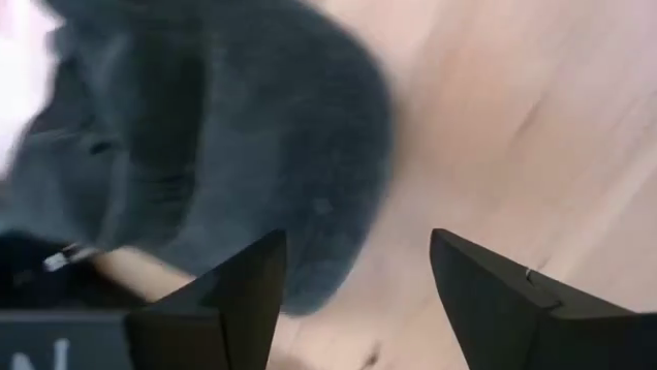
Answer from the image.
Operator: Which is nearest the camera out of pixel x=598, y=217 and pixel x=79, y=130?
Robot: pixel x=598, y=217
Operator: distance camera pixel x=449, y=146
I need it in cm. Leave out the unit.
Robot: 14.5
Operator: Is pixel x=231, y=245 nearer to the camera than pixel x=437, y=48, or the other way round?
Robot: pixel x=437, y=48
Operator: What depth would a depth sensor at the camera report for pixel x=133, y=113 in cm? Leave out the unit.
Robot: 13.7
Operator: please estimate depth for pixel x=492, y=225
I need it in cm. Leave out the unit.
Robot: 14.9
